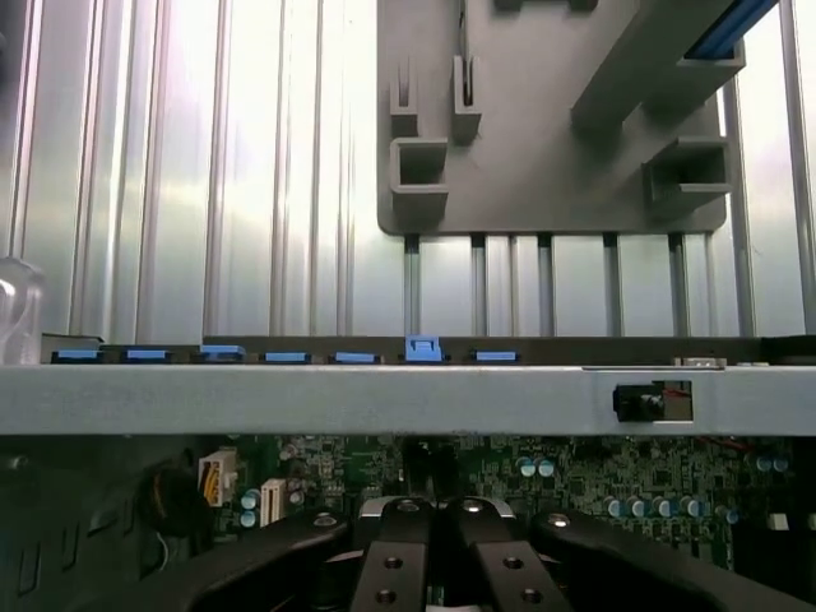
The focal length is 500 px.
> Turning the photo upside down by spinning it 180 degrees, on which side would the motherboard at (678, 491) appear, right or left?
Left.
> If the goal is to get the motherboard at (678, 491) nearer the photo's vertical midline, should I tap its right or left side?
Right.
